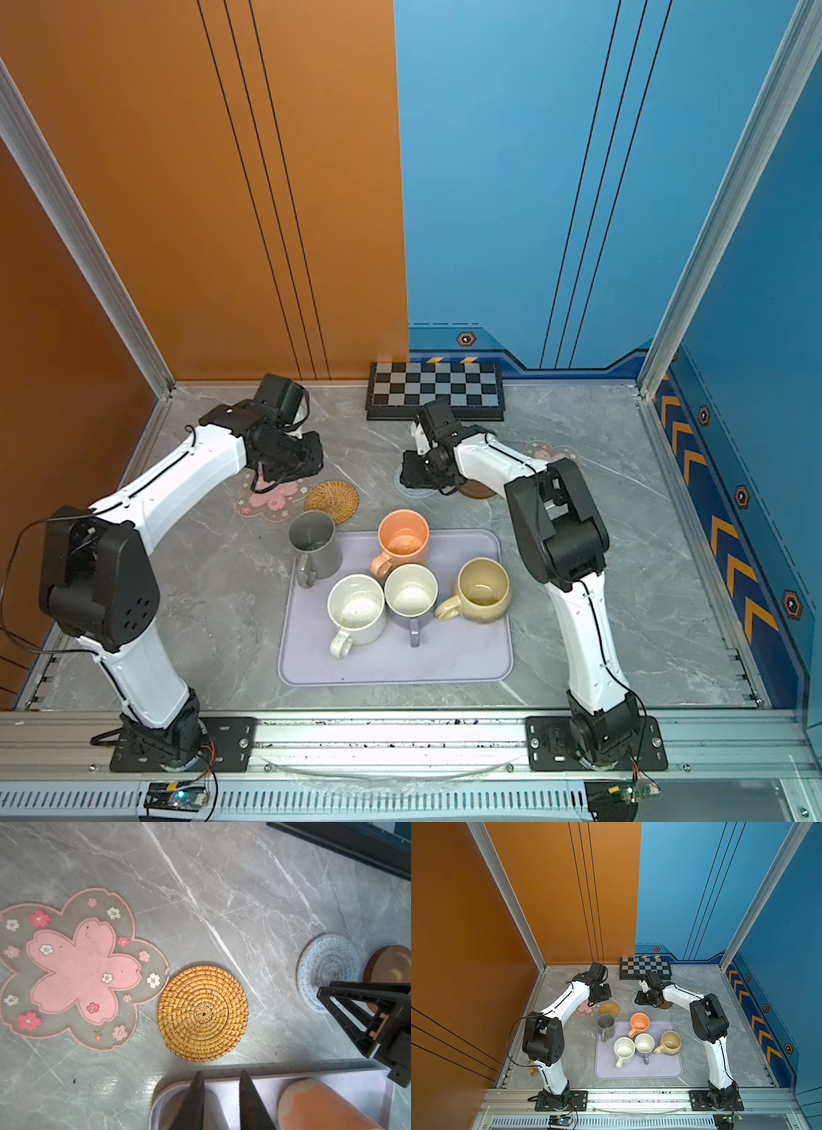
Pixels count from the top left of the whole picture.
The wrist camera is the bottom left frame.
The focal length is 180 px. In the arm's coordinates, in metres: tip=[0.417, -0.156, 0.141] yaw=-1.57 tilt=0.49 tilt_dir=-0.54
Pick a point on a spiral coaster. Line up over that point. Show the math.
Spiral coaster: pixel (328, 969)
Spot straight below the gripper: (192, 1021)
Error right in the picture ≈ 0.191 m
Error up in the picture ≈ 0.057 m
Picture right, in the arm's axes = (cos(yaw), sin(yaw)) = (cos(-1.57), sin(-1.57)) = (0.001, -1.000)
Picture up, in the arm's axes = (-sin(yaw), cos(yaw)) = (1.000, 0.001)
Move = error right · picture right + error up · picture up = 0.191 · (0.001, -1.000) + 0.057 · (1.000, 0.001) = (0.057, -0.191) m
Goal = tip + move = (0.417, -0.156) + (0.057, -0.191) = (0.474, -0.347) m
Length of the move = √(0.057² + (-0.191)²) = 0.199 m
Lined up already (within 0.02 m)? 0.199 ≥ 0.02, so no
